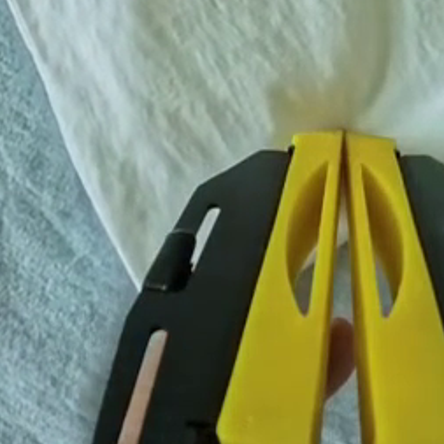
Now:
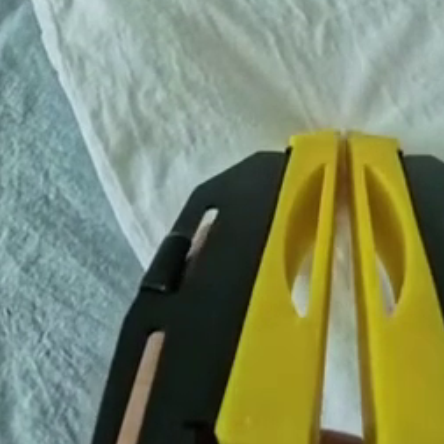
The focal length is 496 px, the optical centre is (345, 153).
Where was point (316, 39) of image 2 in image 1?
out of view
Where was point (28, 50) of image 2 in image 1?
out of view
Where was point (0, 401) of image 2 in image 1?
out of view
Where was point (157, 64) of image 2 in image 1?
out of view
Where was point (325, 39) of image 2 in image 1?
out of view
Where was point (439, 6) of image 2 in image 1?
out of view
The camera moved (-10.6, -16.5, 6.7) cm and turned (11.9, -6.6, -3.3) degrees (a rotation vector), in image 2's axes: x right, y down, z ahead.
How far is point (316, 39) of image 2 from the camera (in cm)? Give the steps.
Same point in image 1: out of view, so can't triangulate
Depth ≈ 25.0 cm
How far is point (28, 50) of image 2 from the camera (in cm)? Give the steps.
Same point in image 1: out of view, so can't triangulate
Depth ≈ 25.4 cm
